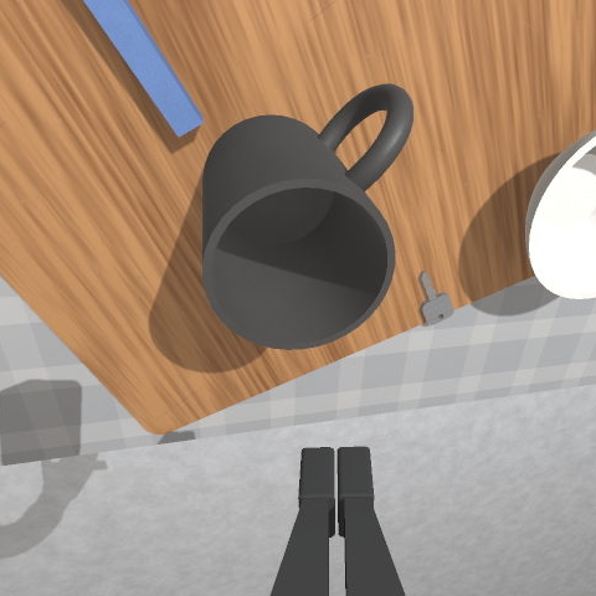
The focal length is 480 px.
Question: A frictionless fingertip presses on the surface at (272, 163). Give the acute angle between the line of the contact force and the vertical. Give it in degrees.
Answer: 90

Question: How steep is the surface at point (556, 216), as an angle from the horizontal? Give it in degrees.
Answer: 0

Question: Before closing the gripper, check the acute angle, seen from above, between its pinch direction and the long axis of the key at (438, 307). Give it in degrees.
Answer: 67

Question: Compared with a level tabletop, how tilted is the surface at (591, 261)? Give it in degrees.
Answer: 56

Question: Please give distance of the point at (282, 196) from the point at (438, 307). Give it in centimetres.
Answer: 12.8

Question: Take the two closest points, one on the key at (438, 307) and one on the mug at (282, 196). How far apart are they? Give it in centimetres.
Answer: 7.2

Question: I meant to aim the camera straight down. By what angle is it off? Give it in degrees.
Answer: 34

